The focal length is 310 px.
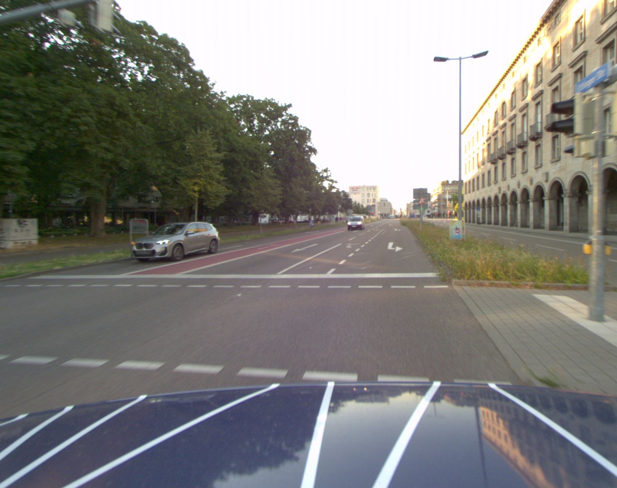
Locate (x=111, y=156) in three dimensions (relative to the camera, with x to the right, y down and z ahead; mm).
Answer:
(-9381, -4277, 15650)

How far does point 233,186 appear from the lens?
27.7 metres

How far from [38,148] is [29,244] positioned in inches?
203

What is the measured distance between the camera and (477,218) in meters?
56.0

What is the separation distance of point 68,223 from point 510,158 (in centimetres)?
6718

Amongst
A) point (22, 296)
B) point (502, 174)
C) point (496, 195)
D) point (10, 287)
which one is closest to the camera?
point (22, 296)

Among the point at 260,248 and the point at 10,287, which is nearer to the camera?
the point at 10,287

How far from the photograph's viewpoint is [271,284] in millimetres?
8380

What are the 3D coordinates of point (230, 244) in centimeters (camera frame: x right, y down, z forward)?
(-532, 1, 2241)

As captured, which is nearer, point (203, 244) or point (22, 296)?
point (22, 296)

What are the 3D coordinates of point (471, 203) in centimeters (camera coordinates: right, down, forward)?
(3410, -850, 6204)

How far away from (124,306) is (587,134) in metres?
8.74

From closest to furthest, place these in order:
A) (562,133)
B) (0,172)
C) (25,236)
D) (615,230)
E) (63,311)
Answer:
(562,133)
(63,311)
(0,172)
(25,236)
(615,230)

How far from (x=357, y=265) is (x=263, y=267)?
10.8ft

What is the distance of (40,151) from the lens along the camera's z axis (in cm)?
1626

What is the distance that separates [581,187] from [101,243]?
118ft

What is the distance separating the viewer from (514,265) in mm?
6899

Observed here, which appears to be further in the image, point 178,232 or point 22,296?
point 178,232

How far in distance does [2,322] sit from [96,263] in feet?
25.6

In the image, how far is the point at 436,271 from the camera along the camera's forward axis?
8447mm

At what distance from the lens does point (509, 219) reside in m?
38.9

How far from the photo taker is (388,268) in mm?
9628

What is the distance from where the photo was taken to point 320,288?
7541mm
